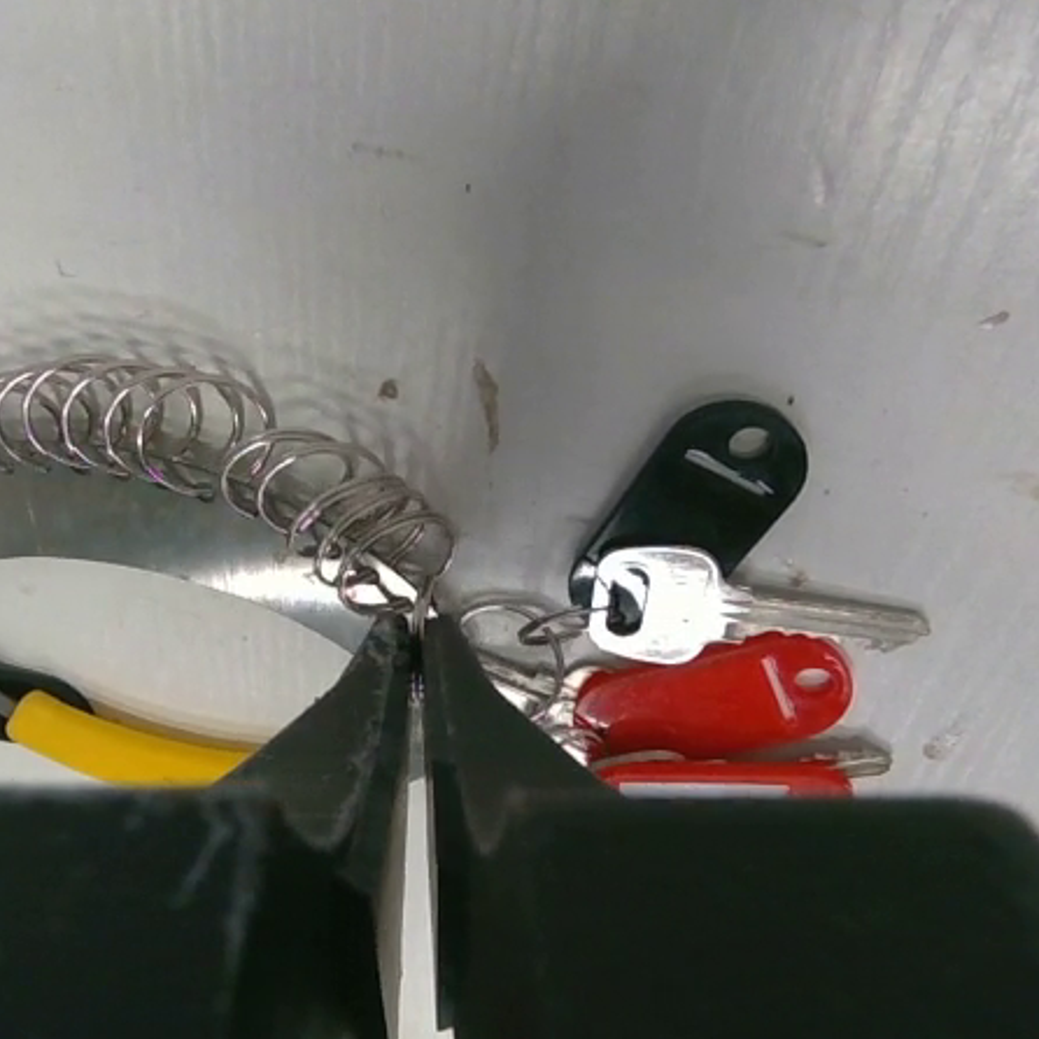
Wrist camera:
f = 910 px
- the red tag at (774, 688) estimated length: 1.8 inches
- camera-to-silver key at (681, 590) distance: 5.9 inches
- distance from the silver key at (681, 590) to the red tag at (774, 688): 1.0 inches
